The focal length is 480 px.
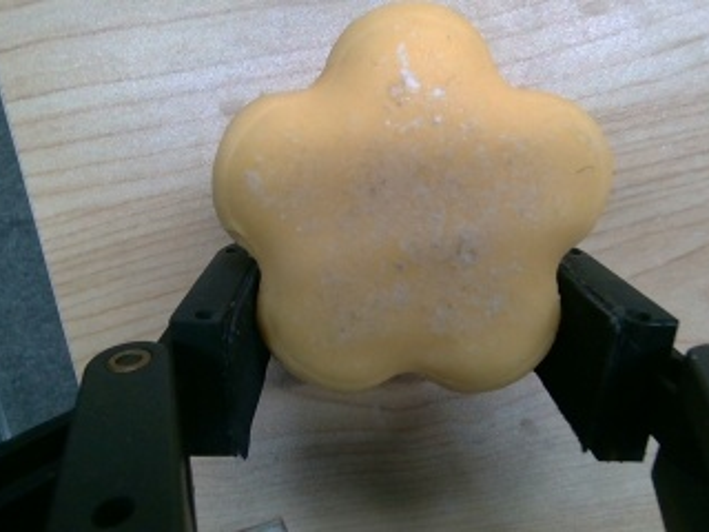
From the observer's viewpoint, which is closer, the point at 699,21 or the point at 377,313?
the point at 377,313

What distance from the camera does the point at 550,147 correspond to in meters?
0.07

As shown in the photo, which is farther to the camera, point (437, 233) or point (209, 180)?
point (209, 180)

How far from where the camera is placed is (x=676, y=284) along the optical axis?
0.11 m

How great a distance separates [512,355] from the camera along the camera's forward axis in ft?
0.25

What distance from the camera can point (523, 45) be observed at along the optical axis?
0.10 metres

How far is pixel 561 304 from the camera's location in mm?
85

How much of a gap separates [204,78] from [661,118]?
9.6cm

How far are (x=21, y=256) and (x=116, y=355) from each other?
2.925ft

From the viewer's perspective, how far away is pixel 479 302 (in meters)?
0.08

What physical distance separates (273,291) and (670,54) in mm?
94

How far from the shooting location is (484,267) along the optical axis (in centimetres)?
7.4

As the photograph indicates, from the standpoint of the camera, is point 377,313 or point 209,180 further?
point 209,180

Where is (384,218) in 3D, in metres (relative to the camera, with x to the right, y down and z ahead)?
(0.004, -0.007, 0.072)

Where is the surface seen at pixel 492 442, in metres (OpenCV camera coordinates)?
(0.032, 0.041, 0.111)

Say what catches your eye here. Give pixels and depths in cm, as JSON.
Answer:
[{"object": "soap", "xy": [413, 205], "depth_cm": 7.1}]

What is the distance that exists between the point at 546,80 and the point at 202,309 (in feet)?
0.27

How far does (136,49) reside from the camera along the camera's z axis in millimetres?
100
